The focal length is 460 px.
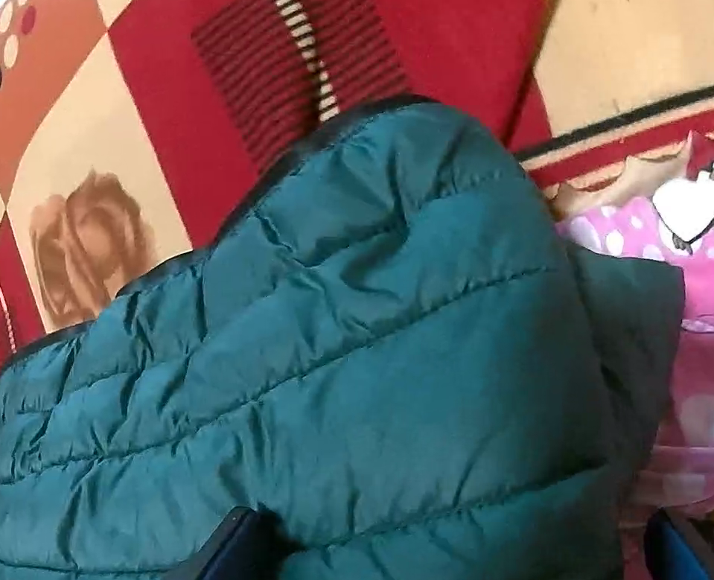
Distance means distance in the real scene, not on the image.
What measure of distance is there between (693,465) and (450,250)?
99 mm

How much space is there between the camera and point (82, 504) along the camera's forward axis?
0.448 feet

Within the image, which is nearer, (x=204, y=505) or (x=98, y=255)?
(x=204, y=505)

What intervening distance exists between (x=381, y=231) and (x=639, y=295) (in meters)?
0.08

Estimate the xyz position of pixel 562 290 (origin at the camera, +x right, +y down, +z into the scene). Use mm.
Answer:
(50, -1, 106)

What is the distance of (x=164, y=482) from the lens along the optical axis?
5.03 inches

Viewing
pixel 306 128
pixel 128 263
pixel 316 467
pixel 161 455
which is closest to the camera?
pixel 316 467

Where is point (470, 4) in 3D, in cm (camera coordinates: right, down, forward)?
(4.9, -15.2, 20.2)

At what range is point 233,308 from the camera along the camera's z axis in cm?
16.6

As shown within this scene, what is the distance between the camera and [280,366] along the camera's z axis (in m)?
0.13

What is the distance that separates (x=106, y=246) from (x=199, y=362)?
248mm

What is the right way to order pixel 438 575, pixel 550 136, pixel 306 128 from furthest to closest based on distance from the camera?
1. pixel 306 128
2. pixel 550 136
3. pixel 438 575

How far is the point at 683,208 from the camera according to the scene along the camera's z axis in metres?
0.16

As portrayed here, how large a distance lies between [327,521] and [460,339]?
0.05 metres

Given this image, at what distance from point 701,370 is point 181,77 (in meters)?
0.33

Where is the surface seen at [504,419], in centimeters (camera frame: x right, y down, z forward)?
(3.0, 2.6, 8.7)

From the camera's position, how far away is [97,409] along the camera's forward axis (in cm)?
17.0

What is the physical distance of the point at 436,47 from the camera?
215 mm

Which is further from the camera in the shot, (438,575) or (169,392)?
(169,392)

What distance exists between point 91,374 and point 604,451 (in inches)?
8.37

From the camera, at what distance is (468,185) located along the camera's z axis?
13.7cm

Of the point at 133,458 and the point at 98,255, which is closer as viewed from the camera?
the point at 133,458

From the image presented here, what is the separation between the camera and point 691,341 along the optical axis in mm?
140
